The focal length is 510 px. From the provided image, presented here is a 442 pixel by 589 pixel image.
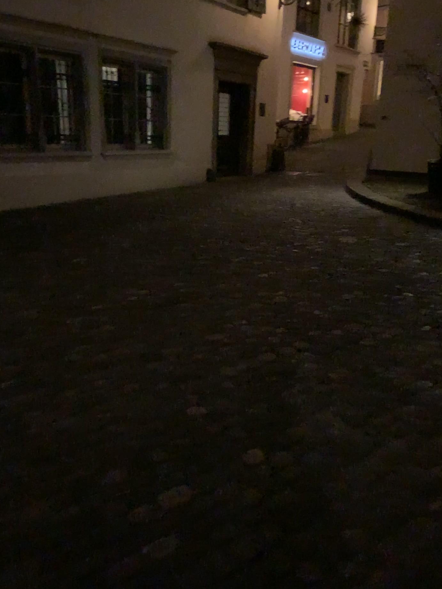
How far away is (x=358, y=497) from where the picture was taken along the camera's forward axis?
185cm

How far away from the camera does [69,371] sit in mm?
2716

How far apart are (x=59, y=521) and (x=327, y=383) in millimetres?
1454

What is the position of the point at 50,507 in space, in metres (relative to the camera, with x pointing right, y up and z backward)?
(-0.60, -0.75, -1.80)

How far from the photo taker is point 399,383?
264cm

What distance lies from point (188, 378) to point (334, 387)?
0.75 metres

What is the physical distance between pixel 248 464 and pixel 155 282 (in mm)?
2309

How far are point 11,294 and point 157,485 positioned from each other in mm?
2419

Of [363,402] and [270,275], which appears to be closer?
[363,402]

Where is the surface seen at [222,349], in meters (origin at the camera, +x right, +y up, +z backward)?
(0.01, -0.32, -2.98)

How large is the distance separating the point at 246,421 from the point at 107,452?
625 millimetres

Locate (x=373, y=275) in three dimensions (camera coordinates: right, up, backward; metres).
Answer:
(1.31, 0.16, -4.37)

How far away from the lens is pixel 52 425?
225 centimetres

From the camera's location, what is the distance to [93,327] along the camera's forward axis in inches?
128

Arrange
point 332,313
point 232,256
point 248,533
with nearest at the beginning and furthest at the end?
1. point 248,533
2. point 332,313
3. point 232,256

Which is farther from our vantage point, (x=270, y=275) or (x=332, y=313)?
(x=270, y=275)

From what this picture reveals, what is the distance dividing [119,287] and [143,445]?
6.64 feet

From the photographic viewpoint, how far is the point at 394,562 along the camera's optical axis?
1.60m

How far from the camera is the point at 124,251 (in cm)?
495

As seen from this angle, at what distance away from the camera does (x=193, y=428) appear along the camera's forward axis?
225cm

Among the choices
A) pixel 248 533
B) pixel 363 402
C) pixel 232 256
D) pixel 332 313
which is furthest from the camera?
pixel 232 256

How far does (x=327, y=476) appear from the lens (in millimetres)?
1960

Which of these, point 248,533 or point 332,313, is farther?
point 332,313
